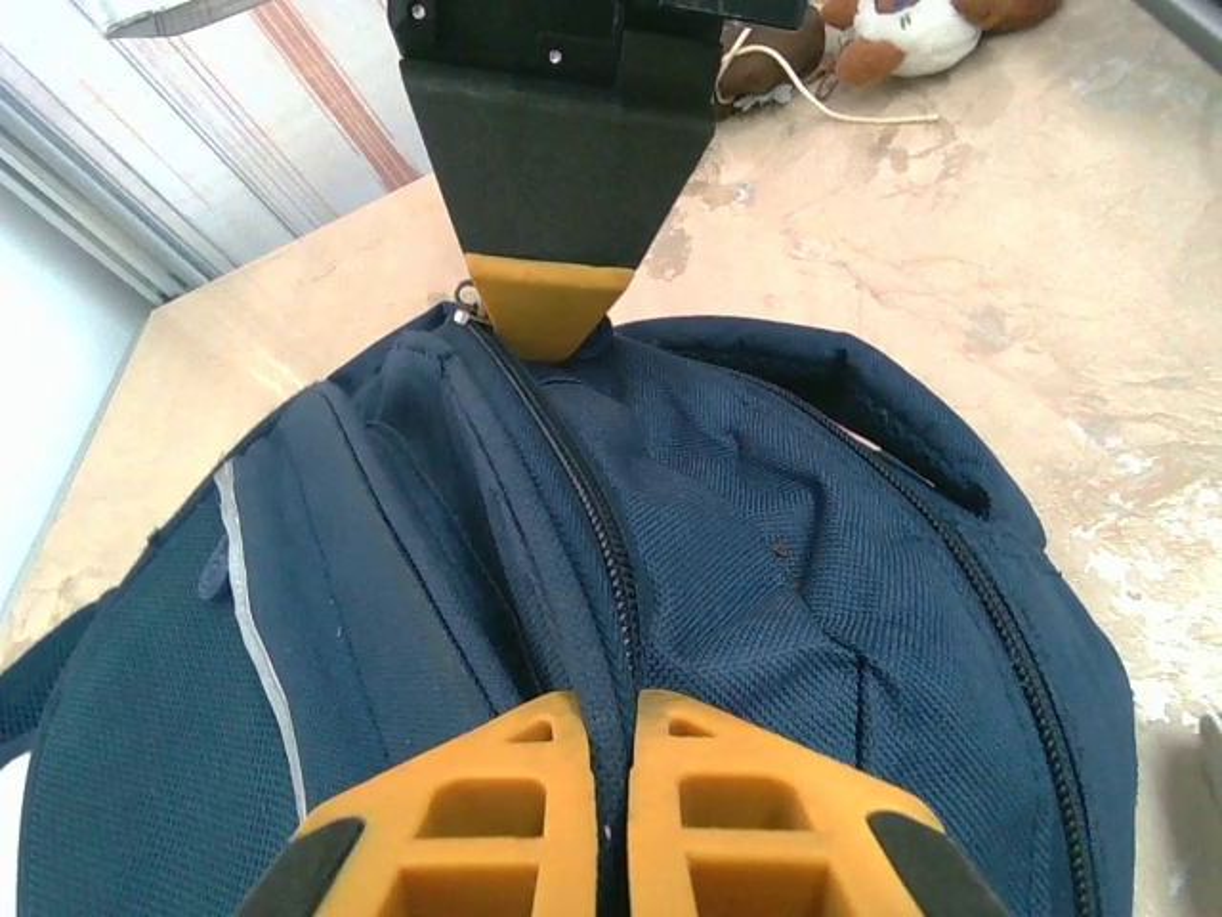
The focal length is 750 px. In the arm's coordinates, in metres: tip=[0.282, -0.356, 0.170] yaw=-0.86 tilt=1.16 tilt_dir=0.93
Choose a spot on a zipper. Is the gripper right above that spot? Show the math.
Zipper: pixel (1066, 788)
Spot straight below the gripper: (609, 725)
Gap right in the picture ≈ 0.050 m
Gap up in the picture ≈ -0.005 m
Picture right, in the arm's axes = (cos(yaw), sin(yaw)) = (cos(-0.86), sin(-0.86)) = (0.652, -0.758)
Picture up, in the arm's axes = (-sin(yaw), cos(yaw)) = (0.758, 0.652)
Move = gap right × picture right + gap up × picture up = 0.050 × (0.652, -0.758) + (-0.005) × (0.758, 0.652) = (0.029, -0.041) m
Goal = tip + move = (0.282, -0.356) + (0.029, -0.041) = (0.311, -0.397) m
Length of the move = √(0.029² + (-0.041)²) = 0.050 m
Lined up (within 0.02 m)? 0.050 ≥ 0.02, so no
